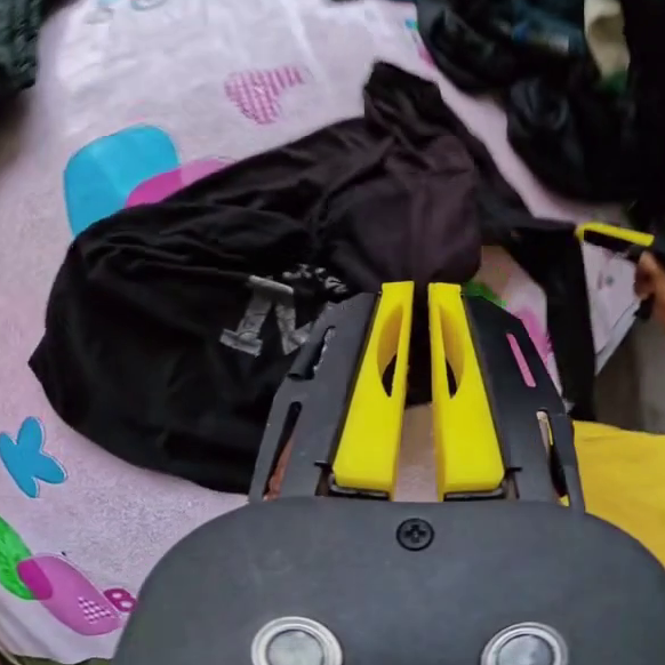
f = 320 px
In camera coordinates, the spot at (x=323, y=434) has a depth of 0.07 meters.
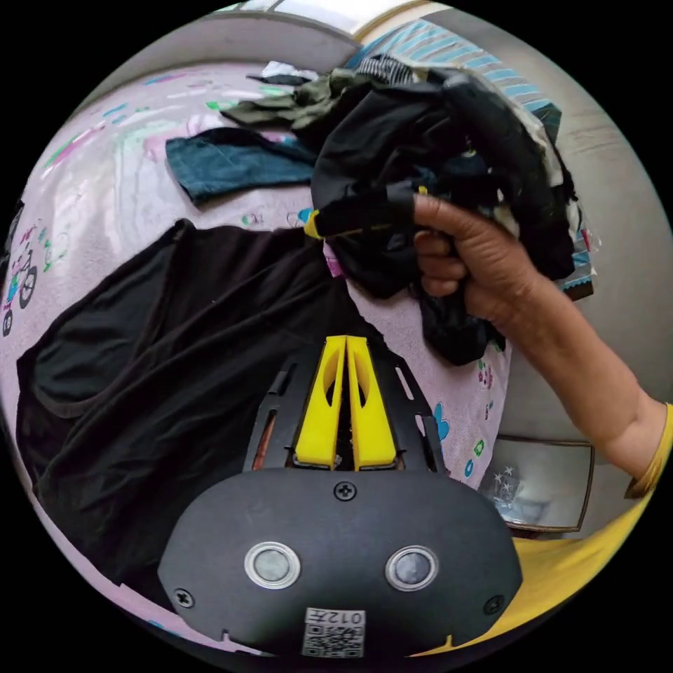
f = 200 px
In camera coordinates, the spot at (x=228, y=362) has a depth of 0.17 meters.
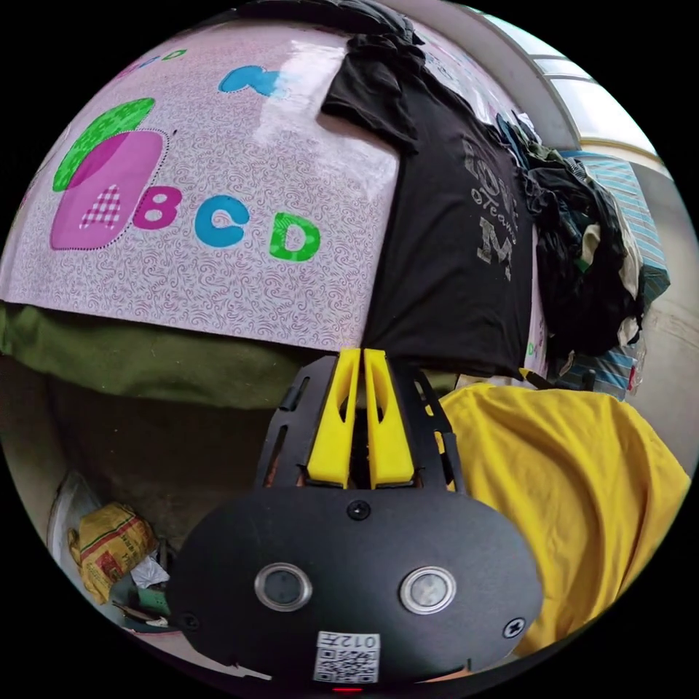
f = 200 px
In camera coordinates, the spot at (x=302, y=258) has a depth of 0.17 meters.
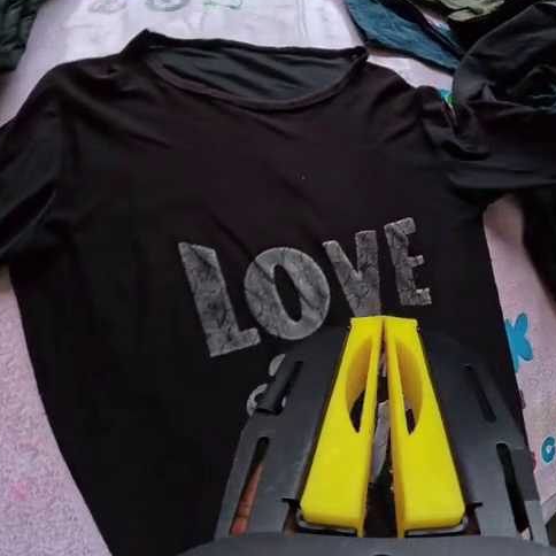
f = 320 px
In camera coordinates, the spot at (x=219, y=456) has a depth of 0.26 meters.
